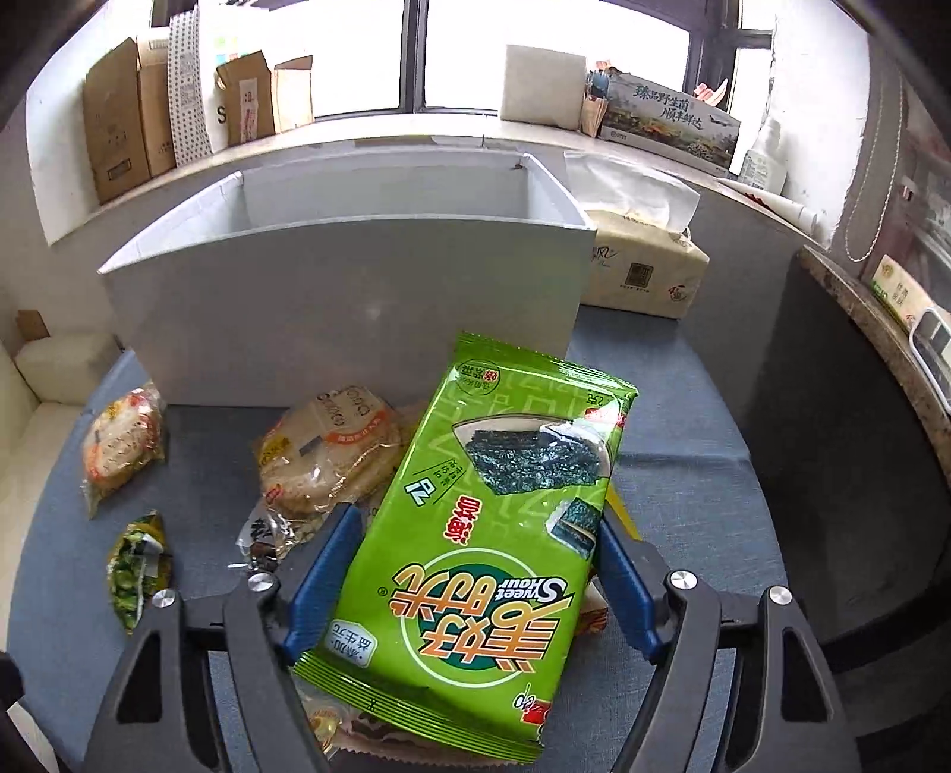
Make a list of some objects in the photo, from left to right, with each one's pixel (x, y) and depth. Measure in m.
1. white box: [286, 285]; 0.150 m
2. round packaged cracker: [329, 449]; 0.156 m

